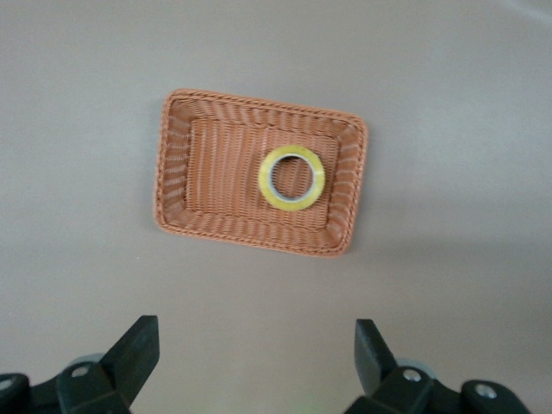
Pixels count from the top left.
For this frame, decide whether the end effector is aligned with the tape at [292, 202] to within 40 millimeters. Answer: No
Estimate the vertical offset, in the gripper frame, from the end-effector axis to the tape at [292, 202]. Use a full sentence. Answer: The up/down move of the end effector in its own frame that lines it up with the tape at [292, 202] is 40 millimeters up.
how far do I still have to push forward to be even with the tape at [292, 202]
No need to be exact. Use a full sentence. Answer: Counting only the direction the gripper points, the tape at [292, 202] is ahead of the jaw tips by 421 millimeters.
